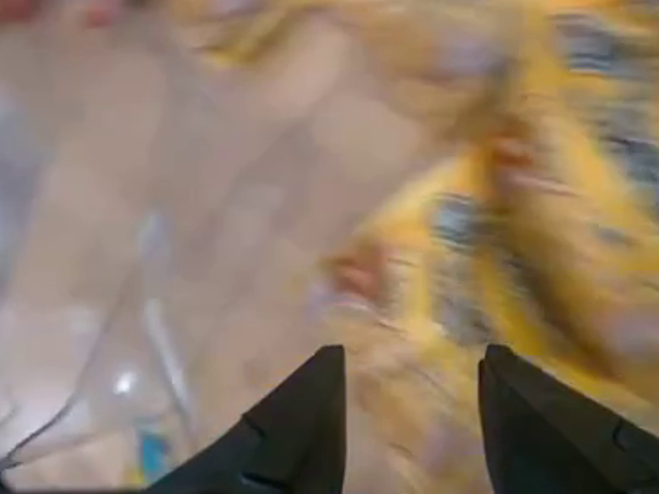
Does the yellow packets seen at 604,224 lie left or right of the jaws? Right.
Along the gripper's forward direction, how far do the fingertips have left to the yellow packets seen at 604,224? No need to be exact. 9 cm.
